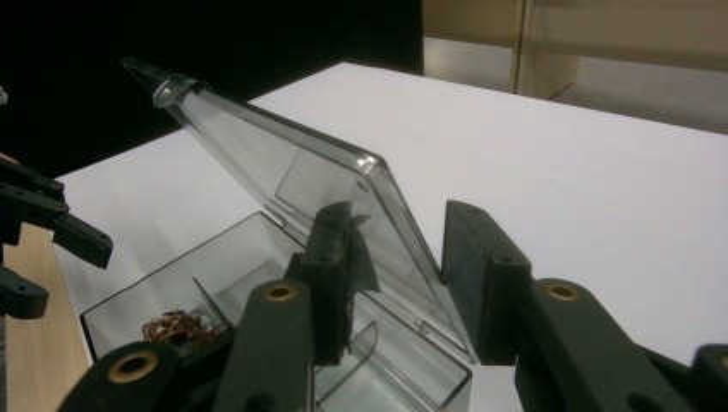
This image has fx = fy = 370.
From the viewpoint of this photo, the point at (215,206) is 35.5cm away.
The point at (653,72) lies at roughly 127.5cm from the camera.
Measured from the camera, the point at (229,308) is 25.3cm away.
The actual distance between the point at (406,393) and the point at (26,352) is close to 28.3cm.
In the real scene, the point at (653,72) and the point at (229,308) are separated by 158.9cm, point to point.
